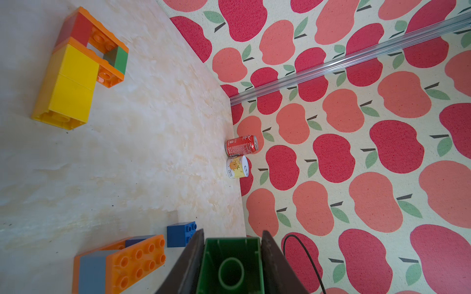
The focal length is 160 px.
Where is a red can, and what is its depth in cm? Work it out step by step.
Pixel: (242, 145)
Edges: (225, 149), (257, 142)
Span in pixels = √((257 - 225)² + (149 - 142)²) = 33 px
Physical span ≈ 12.2 cm
Distance = focal length · physical span / span in pixels = 160 · 12.2 / 33 = 59.2 cm
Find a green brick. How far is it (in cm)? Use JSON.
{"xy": [116, 56], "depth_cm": 23.2}
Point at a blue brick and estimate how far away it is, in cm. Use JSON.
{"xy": [180, 232], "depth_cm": 27.6}
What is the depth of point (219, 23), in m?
0.527
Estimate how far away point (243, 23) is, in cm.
53.7
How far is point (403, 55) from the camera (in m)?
0.667
